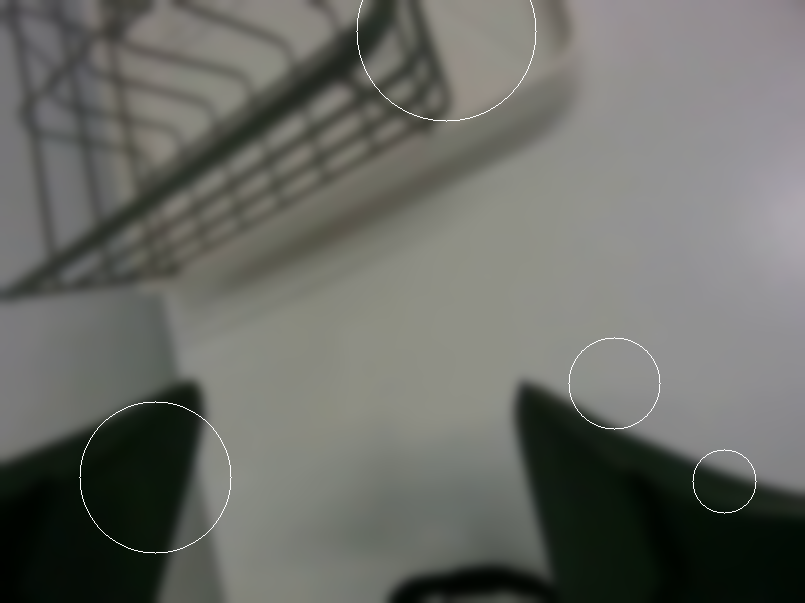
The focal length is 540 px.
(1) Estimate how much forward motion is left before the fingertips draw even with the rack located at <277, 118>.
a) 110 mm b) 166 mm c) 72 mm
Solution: c)
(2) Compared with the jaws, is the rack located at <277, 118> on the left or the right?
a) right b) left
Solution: b)
